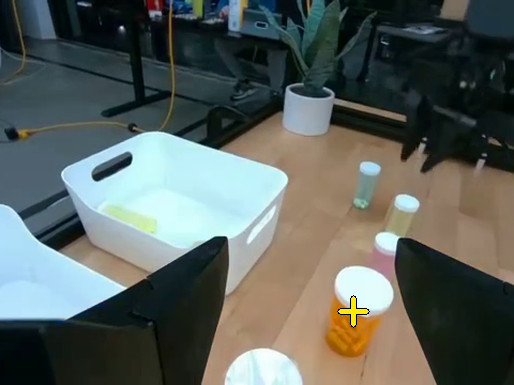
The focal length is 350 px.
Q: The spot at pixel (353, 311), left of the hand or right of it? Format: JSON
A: {"estimate": "right"}
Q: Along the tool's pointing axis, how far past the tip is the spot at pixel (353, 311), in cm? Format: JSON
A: {"estimate_cm": 11.2}
